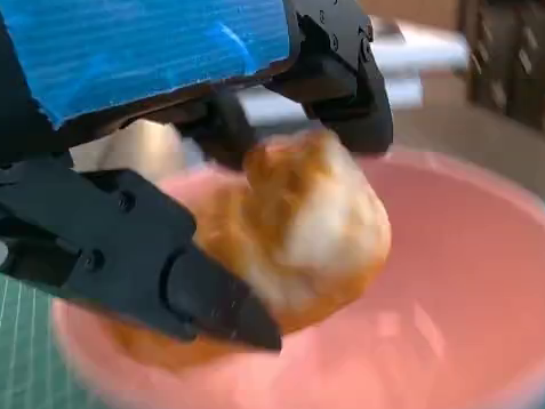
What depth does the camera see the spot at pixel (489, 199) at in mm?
approx. 224 mm
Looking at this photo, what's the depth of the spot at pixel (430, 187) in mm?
approx. 248 mm
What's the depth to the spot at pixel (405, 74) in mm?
approx. 953 mm
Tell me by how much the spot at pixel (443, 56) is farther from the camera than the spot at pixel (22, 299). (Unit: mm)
approx. 622 mm
